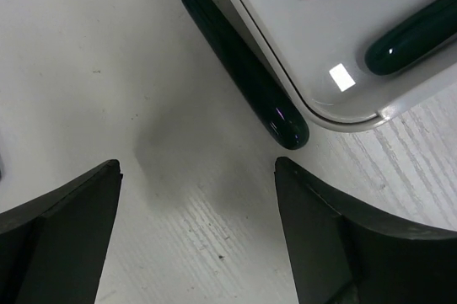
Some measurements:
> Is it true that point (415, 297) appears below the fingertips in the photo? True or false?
true
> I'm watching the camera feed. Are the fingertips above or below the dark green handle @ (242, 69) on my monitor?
below
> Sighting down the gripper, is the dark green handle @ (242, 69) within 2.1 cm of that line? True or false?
false
